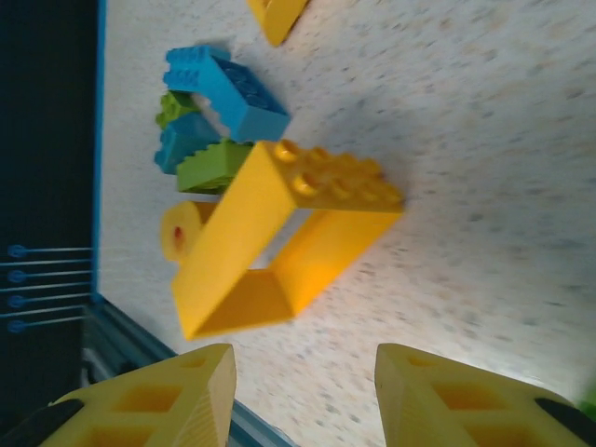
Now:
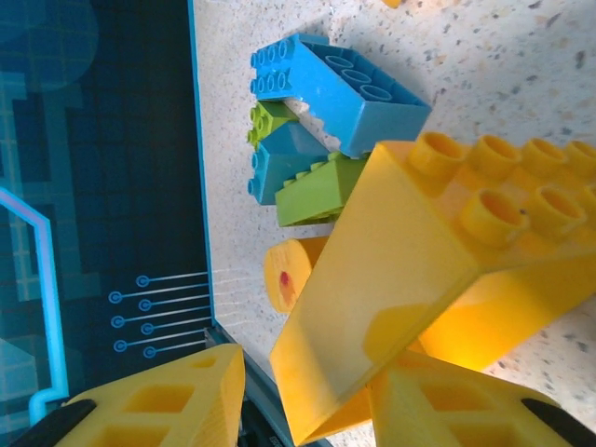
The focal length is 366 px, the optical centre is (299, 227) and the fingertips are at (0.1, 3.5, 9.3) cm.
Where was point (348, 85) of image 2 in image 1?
[239, 92]
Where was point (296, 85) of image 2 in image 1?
[202, 84]
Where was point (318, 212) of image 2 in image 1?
[210, 180]
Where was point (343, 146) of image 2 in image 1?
[231, 134]
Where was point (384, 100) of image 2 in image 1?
[262, 107]
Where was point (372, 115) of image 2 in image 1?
[252, 116]
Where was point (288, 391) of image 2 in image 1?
[183, 305]
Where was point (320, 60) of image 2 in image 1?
[222, 71]
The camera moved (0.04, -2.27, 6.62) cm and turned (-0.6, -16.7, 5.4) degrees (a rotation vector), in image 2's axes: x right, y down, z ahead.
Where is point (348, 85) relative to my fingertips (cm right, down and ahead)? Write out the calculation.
Same point in image 1: (239, 92)
Lens distortion: small, but the point shifts too little to triangulate reliably
Estimated depth ~ 13.2 cm
Right of the camera = (x - centre x) * depth / focal length = (348 - 299) * 13.2 / 366 = 1.8 cm
Down from the camera = (y - centre y) * depth / focal length = (85 - 227) * 13.2 / 366 = -5.1 cm
From the fingertips = (right, down, depth) - fingertips = (1.8, -5.1, 13.2) - (0.1, 3.5, 9.3) = (1.7, -8.6, 3.9) cm
If I closed now, would that point be between the fingertips? no
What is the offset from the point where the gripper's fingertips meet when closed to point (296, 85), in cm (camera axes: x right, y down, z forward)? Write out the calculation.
Same point in image 1: (202, 84)
Lens distortion: small
Corrected for the turn = (202, 84) rotated by (0.6, 16.7, -5.4) degrees = (298, 90)
Disparity in y = 90 - 85 = 5 px, too small to triangulate
Estimated depth ~ 16.8 cm
Right of the camera = (x - centre x) * depth / focal length = (296 - 299) * 16.8 / 366 = -0.1 cm
Down from the camera = (y - centre y) * depth / focal length = (85 - 227) * 16.8 / 366 = -6.5 cm
From the fingertips = (right, down, depth) - fingertips = (-0.1, -6.5, 16.8) - (0.1, 3.5, 9.3) = (-0.2, -10.0, 7.5) cm
If I closed now, would that point be between the fingertips? no
